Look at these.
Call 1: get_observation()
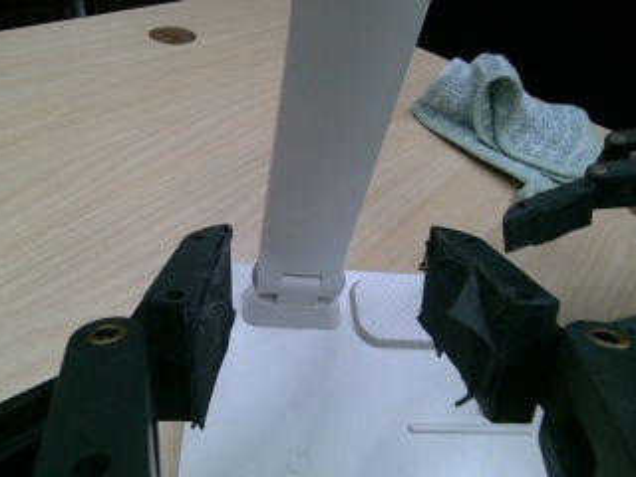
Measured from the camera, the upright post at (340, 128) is 6 inches away.
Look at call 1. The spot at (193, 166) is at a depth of 12 inches.
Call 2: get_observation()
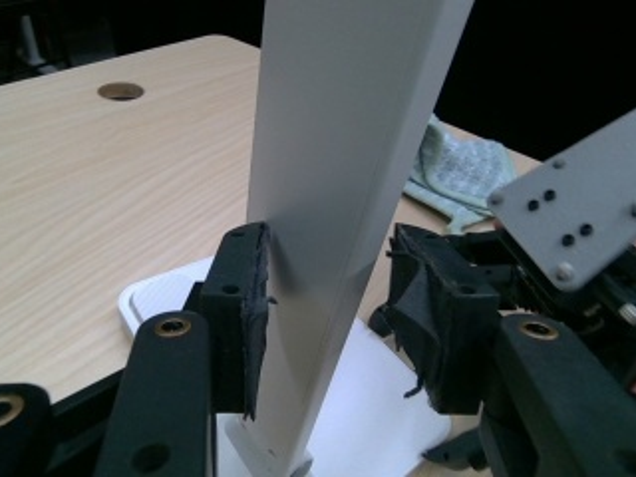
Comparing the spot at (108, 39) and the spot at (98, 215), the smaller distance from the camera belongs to the spot at (98, 215).
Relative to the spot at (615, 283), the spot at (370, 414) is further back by 2 inches.
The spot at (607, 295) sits 7 inches from the camera.
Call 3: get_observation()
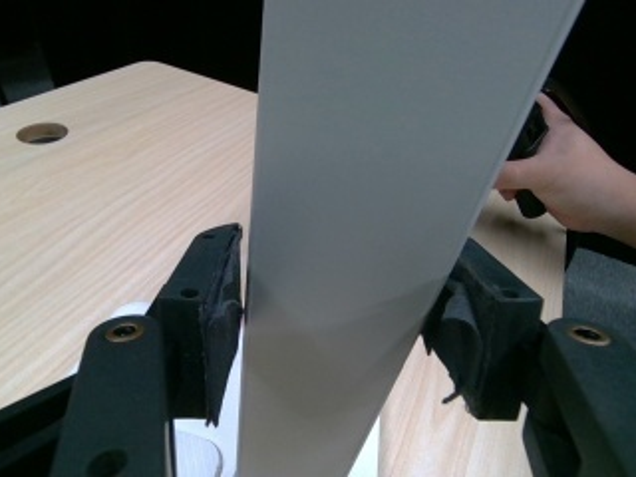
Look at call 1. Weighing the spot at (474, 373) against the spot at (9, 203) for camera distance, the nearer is the spot at (474, 373).
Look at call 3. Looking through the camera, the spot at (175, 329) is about 3 inches away.
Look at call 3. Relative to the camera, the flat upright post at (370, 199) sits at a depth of 3 inches.
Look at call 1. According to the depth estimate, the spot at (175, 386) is 3 inches from the camera.
